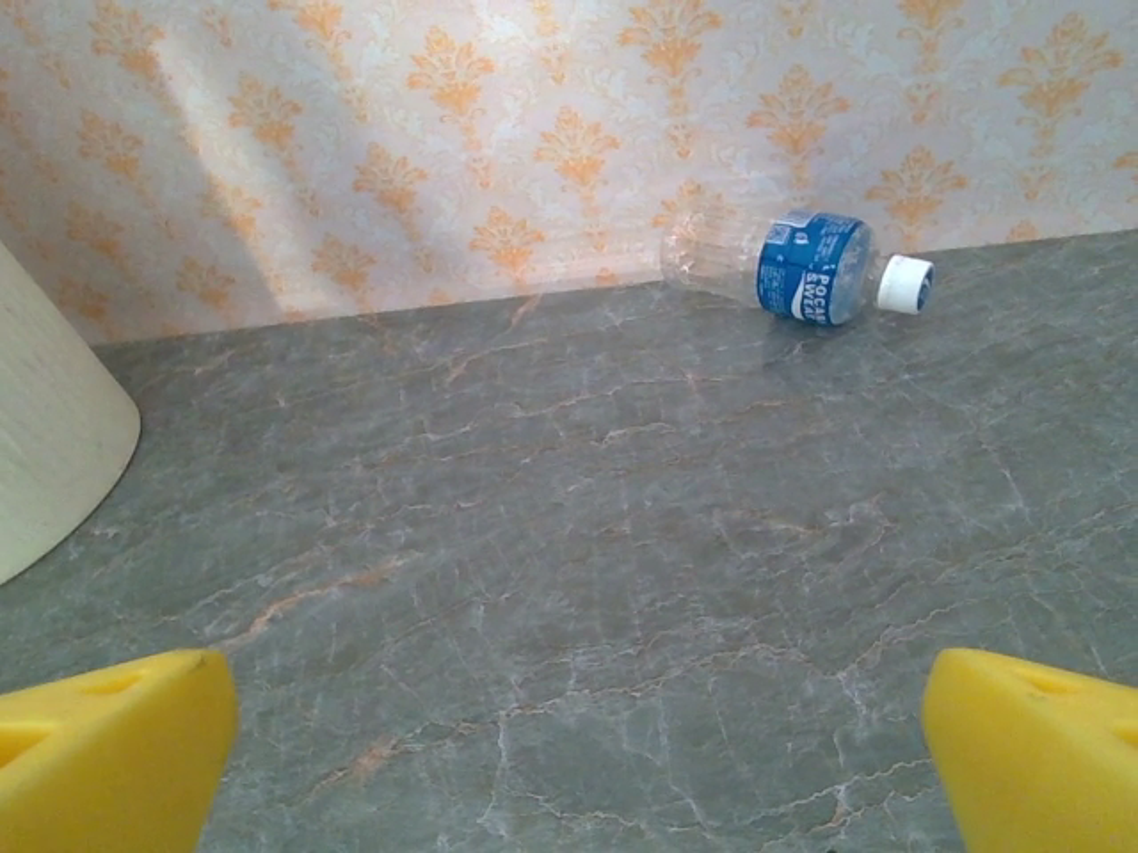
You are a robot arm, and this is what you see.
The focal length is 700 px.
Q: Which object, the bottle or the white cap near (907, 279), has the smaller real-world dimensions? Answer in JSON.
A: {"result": "white cap"}
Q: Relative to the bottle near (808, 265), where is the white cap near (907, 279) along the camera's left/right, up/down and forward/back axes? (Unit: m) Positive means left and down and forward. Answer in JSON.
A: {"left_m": -0.05, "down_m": 0.01, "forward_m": -0.01}
